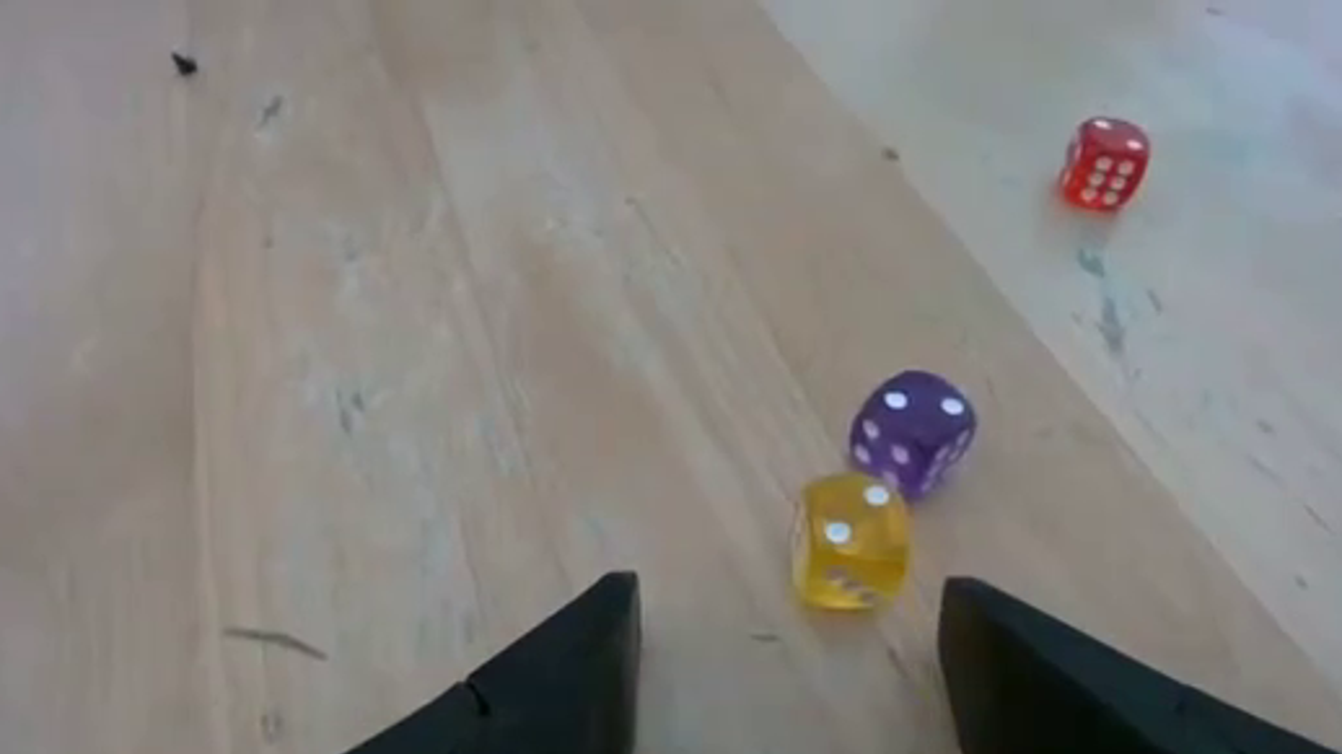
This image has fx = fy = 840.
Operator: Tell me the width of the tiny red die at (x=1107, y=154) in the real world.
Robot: 1.5 cm
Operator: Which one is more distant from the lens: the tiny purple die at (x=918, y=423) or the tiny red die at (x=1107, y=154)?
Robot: The tiny red die
